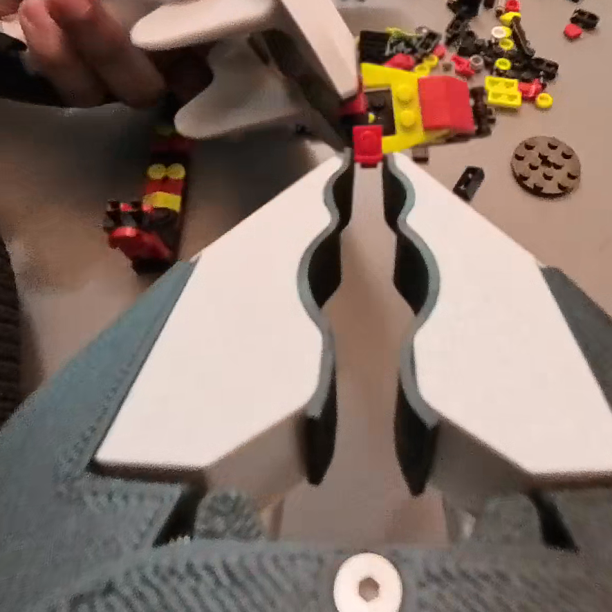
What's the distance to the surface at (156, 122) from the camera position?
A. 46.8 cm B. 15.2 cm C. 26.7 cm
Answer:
C
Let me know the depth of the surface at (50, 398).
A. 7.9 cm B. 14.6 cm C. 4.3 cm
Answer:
A
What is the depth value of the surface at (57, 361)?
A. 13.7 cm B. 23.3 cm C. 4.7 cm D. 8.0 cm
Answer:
B
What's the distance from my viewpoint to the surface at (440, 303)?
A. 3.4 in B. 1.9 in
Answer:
A
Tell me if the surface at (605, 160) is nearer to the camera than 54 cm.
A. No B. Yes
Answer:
B
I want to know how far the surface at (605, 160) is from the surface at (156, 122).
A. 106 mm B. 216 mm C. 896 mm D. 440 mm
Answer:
B
